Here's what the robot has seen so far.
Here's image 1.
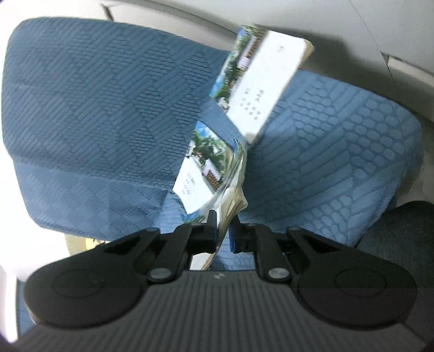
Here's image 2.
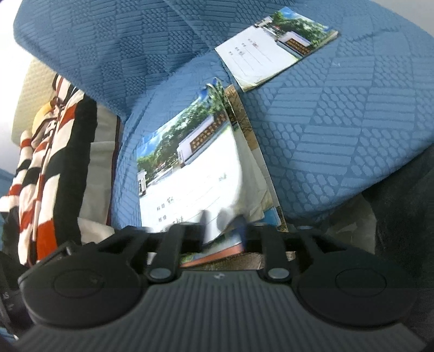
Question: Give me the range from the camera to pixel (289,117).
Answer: 0.238 m

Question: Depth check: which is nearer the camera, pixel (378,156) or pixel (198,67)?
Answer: pixel (378,156)

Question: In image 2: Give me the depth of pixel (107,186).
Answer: 0.473 m

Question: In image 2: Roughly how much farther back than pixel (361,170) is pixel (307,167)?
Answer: 0.038 m

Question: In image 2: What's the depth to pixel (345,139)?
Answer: 0.186 m

